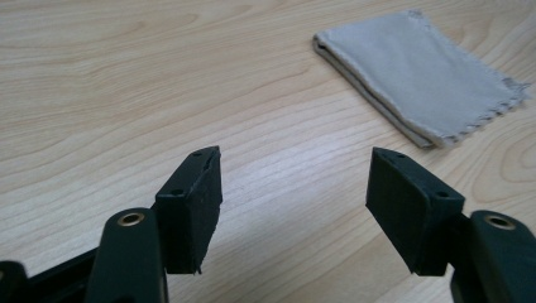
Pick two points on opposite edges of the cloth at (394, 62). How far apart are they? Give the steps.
Physical span ≈ 13.5 cm
Edge pixels: (340, 26), (486, 124)
Span in the image = √((486 − 340)² + (124 − 26)²) = 176 px
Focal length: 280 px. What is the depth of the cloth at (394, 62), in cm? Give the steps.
Depth = focal length × physical span / span in the image = 280 × 13.5 / 176 = 21.5 cm
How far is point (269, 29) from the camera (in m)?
0.23
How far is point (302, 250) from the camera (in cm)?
12.5
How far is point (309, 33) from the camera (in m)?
0.23
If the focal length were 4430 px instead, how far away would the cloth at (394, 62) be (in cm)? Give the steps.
Depth = focal length × physical span / span in the image = 4430 × 13.5 / 176 = 339.8 cm
